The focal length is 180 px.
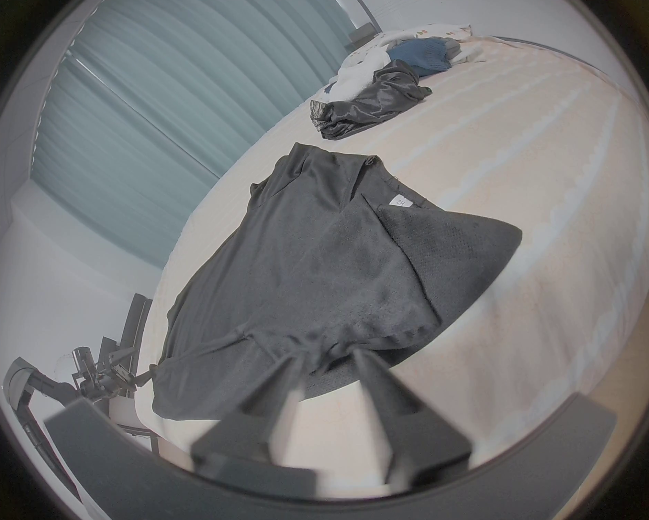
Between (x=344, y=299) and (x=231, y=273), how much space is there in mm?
215

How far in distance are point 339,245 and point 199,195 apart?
1.79 meters

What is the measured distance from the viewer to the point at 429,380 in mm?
80

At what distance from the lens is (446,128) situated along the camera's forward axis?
0.529ft

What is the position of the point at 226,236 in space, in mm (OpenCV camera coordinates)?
(-227, -55, 379)

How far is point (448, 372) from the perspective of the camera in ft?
0.25

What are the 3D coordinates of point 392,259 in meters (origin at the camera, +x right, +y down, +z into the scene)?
(0.049, 0.000, 0.125)

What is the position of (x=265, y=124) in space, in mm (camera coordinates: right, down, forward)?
(-460, -1045, 1130)

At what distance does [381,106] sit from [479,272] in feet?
0.96

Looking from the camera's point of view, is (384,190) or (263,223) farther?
(263,223)

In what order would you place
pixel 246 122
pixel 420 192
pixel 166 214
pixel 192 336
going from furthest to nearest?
1. pixel 166 214
2. pixel 246 122
3. pixel 192 336
4. pixel 420 192

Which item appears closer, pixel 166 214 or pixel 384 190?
pixel 384 190

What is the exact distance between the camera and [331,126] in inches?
11.54

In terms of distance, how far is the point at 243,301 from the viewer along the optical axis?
0.21 metres

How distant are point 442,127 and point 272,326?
1.001 ft

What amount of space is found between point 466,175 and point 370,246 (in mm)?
112

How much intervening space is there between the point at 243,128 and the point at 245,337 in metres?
1.54

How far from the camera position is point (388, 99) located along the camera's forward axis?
217 mm

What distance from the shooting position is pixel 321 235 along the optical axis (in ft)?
0.61

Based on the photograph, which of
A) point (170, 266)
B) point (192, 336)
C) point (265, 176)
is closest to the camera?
point (192, 336)

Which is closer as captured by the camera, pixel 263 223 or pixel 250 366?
pixel 250 366

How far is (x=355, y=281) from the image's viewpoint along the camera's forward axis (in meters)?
0.14

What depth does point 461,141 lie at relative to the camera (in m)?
0.14
